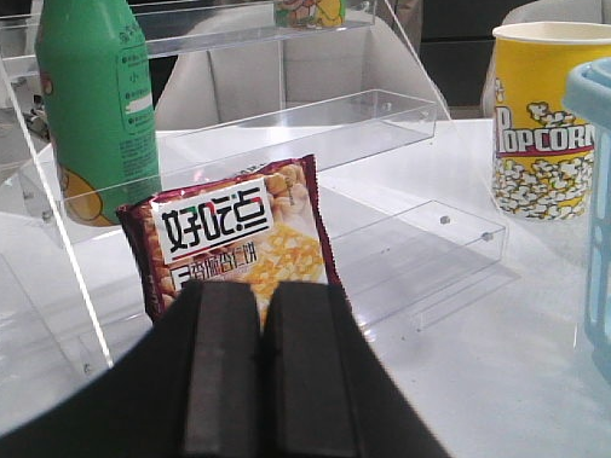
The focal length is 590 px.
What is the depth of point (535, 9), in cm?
114.6
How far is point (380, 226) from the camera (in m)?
0.592
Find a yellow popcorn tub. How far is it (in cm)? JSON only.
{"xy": [543, 120], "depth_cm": 54.2}
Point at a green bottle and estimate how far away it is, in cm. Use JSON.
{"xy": [96, 71], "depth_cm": 34.4}
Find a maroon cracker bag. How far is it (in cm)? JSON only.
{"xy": [232, 235], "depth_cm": 37.1}
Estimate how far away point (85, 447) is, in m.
0.066
